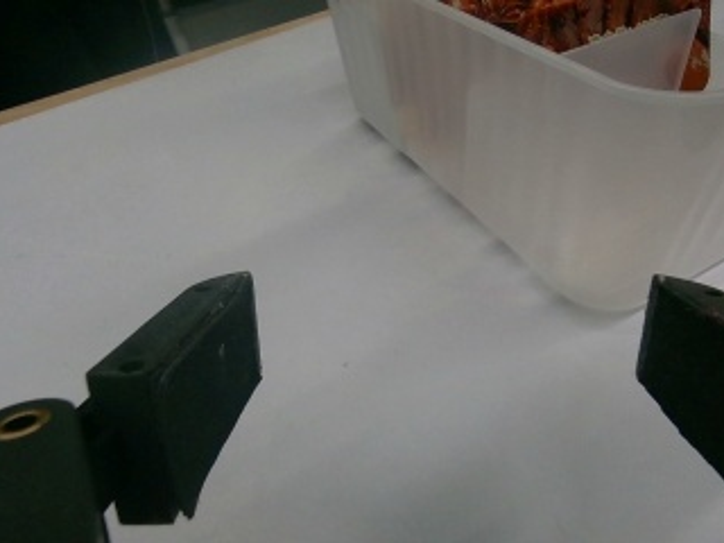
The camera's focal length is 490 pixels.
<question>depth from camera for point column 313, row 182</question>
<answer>It's about 273 millimetres away.</answer>
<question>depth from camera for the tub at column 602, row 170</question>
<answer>It's about 133 millimetres away.</answer>
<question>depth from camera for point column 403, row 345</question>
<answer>It's about 188 millimetres away.</answer>
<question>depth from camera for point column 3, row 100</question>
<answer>It's about 1548 millimetres away.</answer>
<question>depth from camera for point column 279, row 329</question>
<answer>It's about 203 millimetres away.</answer>
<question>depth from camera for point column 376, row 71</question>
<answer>It's about 251 millimetres away.</answer>
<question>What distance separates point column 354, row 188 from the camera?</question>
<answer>Looks like 263 millimetres.</answer>
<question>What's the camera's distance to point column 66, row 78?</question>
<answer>Looks like 1464 millimetres.</answer>
